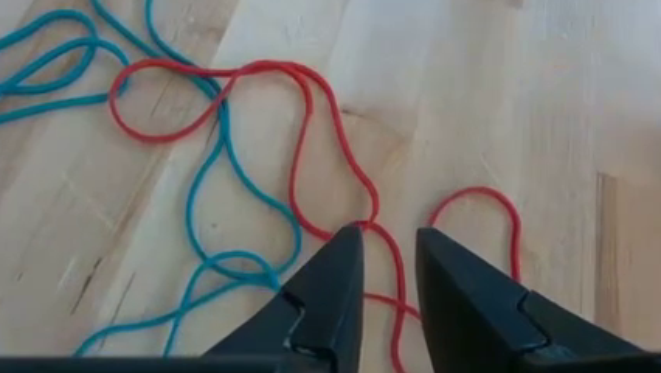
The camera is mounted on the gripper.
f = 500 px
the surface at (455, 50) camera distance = 9 inches
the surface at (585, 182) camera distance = 9 inches
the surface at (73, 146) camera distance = 7 inches
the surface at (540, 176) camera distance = 9 inches
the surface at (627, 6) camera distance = 11 inches
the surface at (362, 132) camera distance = 8 inches
